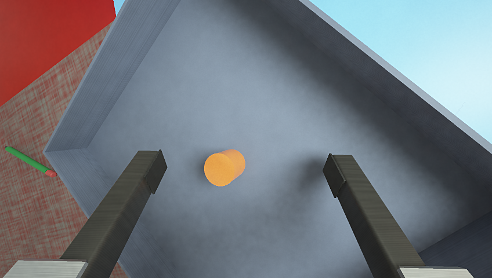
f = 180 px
Question: is it lined up with the tray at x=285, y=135 within 51 mm or not
(yes/no)
Answer: yes

Question: which closer to fingertip, the spot at x=437, y=33 or the pen
Answer: the spot at x=437, y=33

Question: right shift needed to reach the cap? (yes/no)
Answer: no

